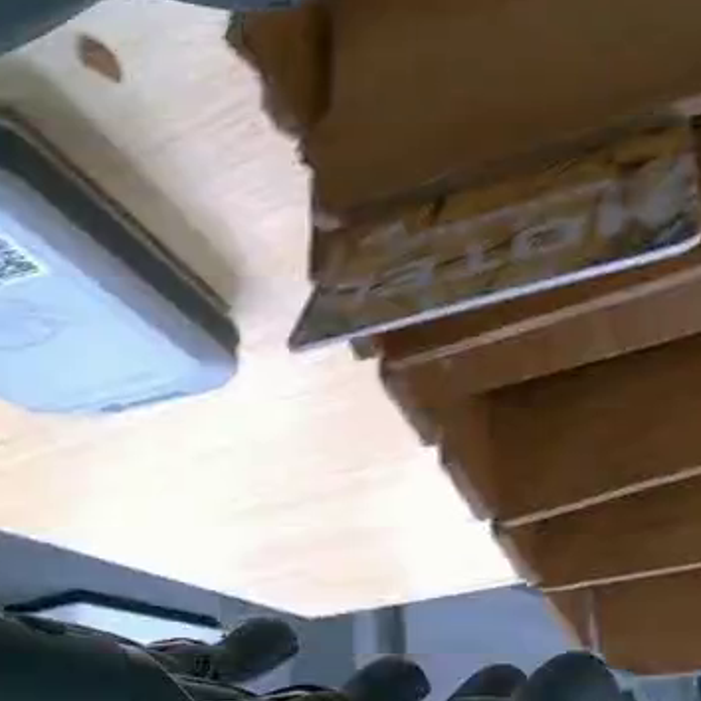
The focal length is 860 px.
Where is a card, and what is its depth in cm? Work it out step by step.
Position in the image: (509, 230)
Opposite edges: (314, 278), (699, 178)
Size in pixels = sqrt((699 - 314)^2 + (278 - 178)^2) = 398 px
True size: about 5.6 cm
Distance = focal length * true size / size in pixels = 860 * 5.6 / 398 = 12.1 cm
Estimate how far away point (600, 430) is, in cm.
18.7
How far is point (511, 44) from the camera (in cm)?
13.4
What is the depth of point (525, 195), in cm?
12.1
